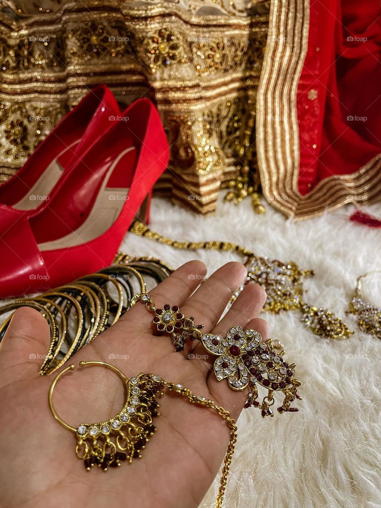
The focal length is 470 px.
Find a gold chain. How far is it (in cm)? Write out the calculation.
Pixel: (187, 245)
Endpoints: (129, 229), (252, 254)
Span in the image = √((252 − 129)² + (254 − 229)²) = 126 px
True span ≈ 8.8 cm
Depth = focal length × true span / span in the image = 470 × 8.8 / 126 = 32.8 cm
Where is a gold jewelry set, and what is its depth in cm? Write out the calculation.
Pixel: (233, 355)
Endpoints: (136, 296), (299, 397)
Span in the image = √((299 − 136)² + (397 − 296)²) = 192 px
True span ≈ 8.9 cm
Depth = focal length × true span / span in the image = 470 × 8.9 / 192 = 21.8 cm
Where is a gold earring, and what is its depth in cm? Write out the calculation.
Pixel: (119, 426)
Endpoints: (82, 458), (157, 377)
Span in the image = √((157 − 82)² + (458 − 377)²) = 110 px
True span ≈ 4.6 cm
Depth = focal length × true span / span in the image = 470 × 4.6 / 110 = 19.7 cm
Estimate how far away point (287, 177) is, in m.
0.363
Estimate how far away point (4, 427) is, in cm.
18.3
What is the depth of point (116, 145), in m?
0.364
